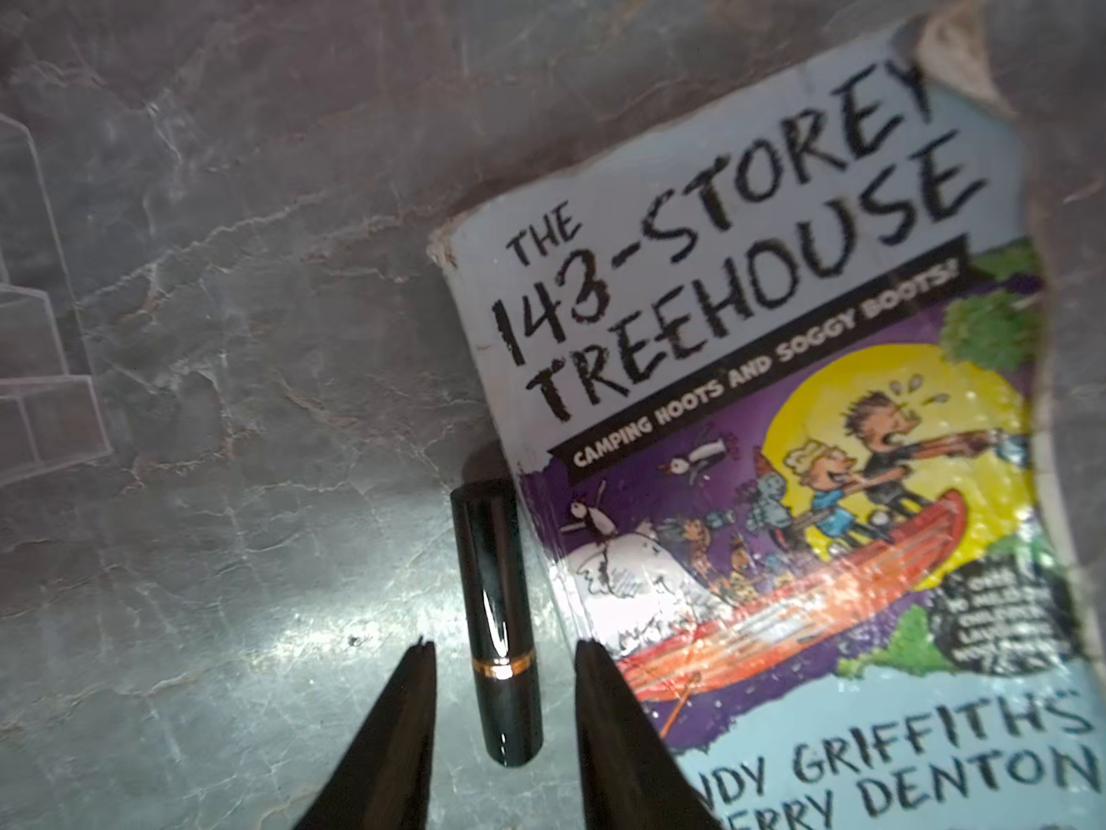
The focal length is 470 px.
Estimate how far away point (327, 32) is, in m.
0.137
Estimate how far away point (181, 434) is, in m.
0.149
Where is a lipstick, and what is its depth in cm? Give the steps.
Location: (504, 667)
Opposite edges: (468, 627), (529, 619)
Size in pixels = sqrt((529 - 468)^2 + (627 - 619)^2) = 62 px
True size ≈ 1.9 cm
Distance = focal length * true size / size in pixels = 470 * 1.9 / 62 = 14.4 cm
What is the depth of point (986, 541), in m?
0.116
